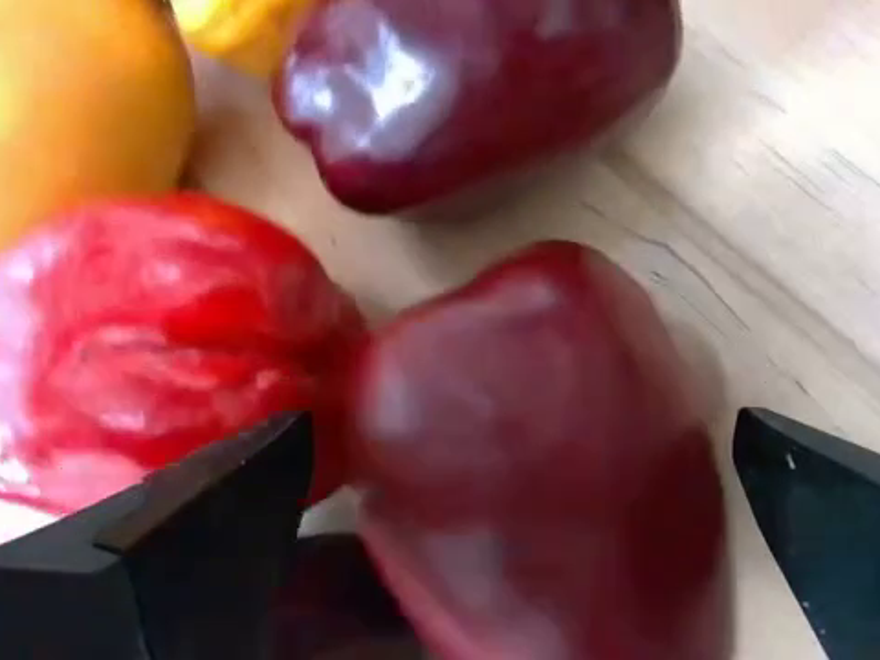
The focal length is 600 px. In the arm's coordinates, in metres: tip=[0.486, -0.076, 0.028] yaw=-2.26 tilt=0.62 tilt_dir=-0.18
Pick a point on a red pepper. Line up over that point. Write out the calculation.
Red pepper: pixel (127, 349)
Where the gripper would land: (531, 438)
Gap right in the image ≈ -0.061 m
Gap up in the image ≈ 0.014 m
Image right, in the arm's axes = (cos(yaw), sin(yaw)) = (cos(-2.26), sin(-2.26)) = (-0.636, -0.772)
Image up, in the arm's axes = (-sin(yaw), cos(yaw)) = (0.772, -0.636)
Move = gap right · image right + gap up · image up = -0.061 · (-0.636, -0.772) + 0.014 · (0.772, -0.636) = (0.050, 0.038) m
Target = tip + move = (0.486, -0.076) + (0.050, 0.038) = (0.536, -0.038) m
Length of the move = √(0.050² + 0.038²) = 0.063 m
Lined up to begin with (within 0.02 m)? 0.063 ≥ 0.02, so no
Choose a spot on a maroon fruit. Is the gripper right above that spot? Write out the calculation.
Maroon fruit: pixel (528, 461)
Where the gripper would land: (531, 438)
Gap right in the image ≈ 0.005 m
Gap up in the image ≈ -0.004 m
Image right, in the arm's axes = (cos(yaw), sin(yaw)) = (cos(-2.26), sin(-2.26)) = (-0.636, -0.772)
Image up, in the arm's axes = (-sin(yaw), cos(yaw)) = (0.772, -0.636)
Move = gap right · image right + gap up · image up = 0.005 · (-0.636, -0.772) + (-0.004) · (0.772, -0.636) = (-0.006, -0.001) m
Target = tip + move = (0.486, -0.076) + (-0.006, -0.001) = (0.480, -0.077) m
Length of the move = √((-0.006)² + (-0.001)²) = 0.006 m
Lined up (within 0.02 m)? 0.006 < 0.02, so yes
